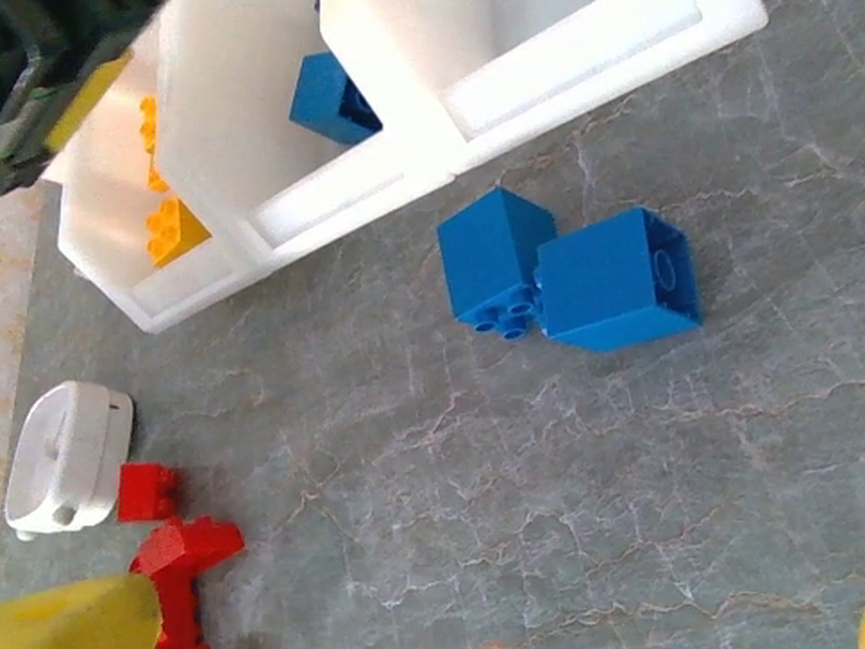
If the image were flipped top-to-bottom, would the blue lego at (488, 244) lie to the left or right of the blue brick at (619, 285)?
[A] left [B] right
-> A
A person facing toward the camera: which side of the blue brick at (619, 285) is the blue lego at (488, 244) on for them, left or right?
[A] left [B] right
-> B
